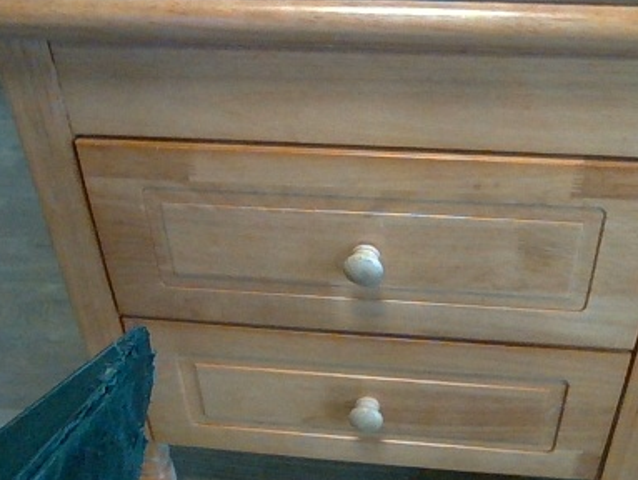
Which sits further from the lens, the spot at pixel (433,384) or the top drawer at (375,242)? the spot at pixel (433,384)
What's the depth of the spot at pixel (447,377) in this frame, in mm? Maybe 489 mm.
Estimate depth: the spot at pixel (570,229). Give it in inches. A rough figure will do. 16 in.
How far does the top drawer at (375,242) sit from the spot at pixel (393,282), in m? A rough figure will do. 0.03 m or so.
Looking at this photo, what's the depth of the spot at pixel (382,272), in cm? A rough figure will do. Close to 42 cm.
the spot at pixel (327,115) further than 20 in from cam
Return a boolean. false
